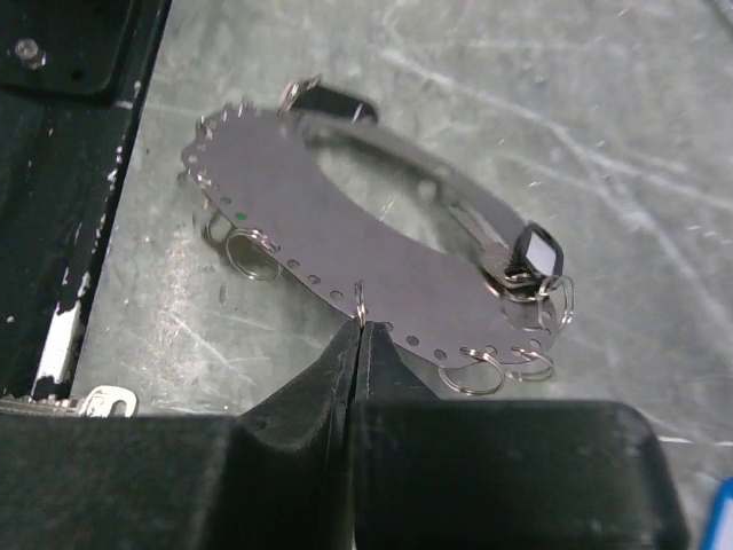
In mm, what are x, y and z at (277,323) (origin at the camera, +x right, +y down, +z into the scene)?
(-40, 22, 226)

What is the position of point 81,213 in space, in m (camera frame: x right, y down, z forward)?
(-0.131, -0.028, 0.232)

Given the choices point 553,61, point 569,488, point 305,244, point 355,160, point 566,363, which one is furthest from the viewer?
point 553,61

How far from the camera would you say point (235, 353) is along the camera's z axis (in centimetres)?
22.0

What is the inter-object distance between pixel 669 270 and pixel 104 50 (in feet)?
1.011

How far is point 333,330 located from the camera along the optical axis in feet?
0.744

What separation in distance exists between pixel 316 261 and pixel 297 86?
0.366 ft

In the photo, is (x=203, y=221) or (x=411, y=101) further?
(x=411, y=101)

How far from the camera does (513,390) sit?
22.4cm

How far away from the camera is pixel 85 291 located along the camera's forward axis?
222 mm

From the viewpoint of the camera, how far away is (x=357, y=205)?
0.228 metres

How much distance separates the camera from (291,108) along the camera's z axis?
0.256m

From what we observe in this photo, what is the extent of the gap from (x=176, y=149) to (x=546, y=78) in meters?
0.207

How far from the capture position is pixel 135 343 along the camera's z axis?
0.218 meters

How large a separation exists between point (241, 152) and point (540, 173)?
15.3 centimetres

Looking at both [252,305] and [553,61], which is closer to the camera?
[252,305]

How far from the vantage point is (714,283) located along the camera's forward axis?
0.823 ft
